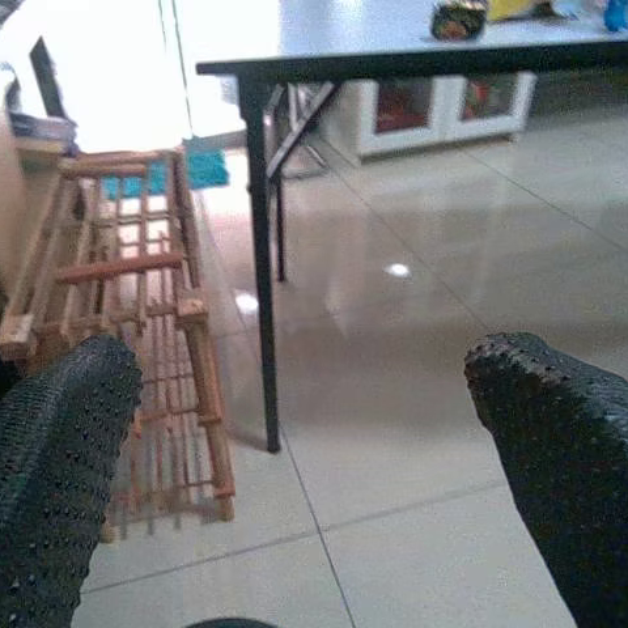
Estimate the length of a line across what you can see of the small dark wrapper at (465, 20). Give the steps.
True size: about 5.2 cm
Edges: (432, 20), (484, 20)
Size in the image = 484 - 432 = 52 px
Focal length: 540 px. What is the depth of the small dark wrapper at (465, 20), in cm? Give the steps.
Distance from the camera = focal length * true size / size in the image = 540 * 5.2 / 52 = 54.0 cm
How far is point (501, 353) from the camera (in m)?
0.092
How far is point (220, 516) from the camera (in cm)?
90.0
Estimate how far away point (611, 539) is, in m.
0.062
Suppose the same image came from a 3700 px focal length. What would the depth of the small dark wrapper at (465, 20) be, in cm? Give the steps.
Distance from the camera = focal length * true size / size in the image = 3700 * 5.2 / 52 = 370.0 cm
